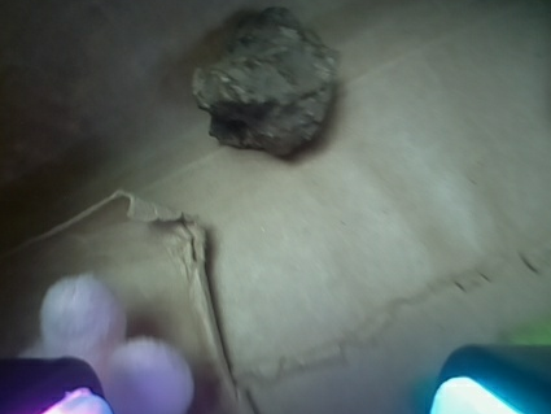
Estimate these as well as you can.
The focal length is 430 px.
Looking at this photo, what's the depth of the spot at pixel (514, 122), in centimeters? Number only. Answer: 11.7
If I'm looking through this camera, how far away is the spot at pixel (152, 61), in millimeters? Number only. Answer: 113
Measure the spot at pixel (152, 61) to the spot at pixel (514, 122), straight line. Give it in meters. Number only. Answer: 0.099
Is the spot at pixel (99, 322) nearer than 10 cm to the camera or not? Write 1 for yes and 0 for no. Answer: 1
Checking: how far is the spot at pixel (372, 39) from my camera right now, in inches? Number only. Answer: 5.0
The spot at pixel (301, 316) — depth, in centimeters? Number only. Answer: 10.8
